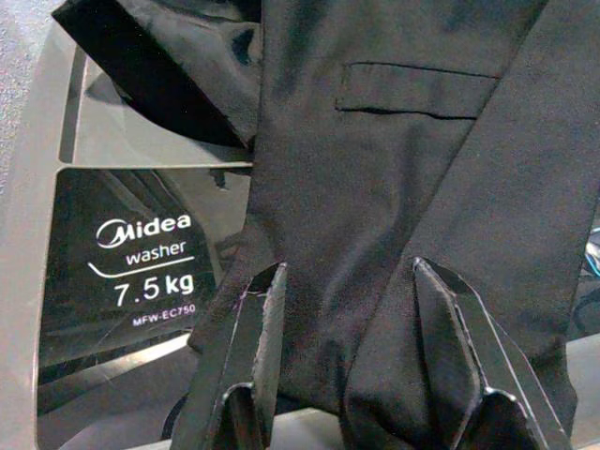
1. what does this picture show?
A gripper's two dark jaws over a black garment draped on top of a Midea washing machine.
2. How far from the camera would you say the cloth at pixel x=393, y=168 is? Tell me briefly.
Somewhere near 12.3 centimetres.
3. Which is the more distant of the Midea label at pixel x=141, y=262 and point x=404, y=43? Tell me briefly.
Point x=404, y=43 is further away.
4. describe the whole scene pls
A black garment with a welt pocket is lying over the top of a grey Midea washer. The washer's dark lid panel shows on the left, with white lettering that includes 7.5 kg. Two dark gripper jaws reach in from the bottom edge, over the garment.
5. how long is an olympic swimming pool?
50 metres
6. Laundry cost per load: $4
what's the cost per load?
It's $4 per load.
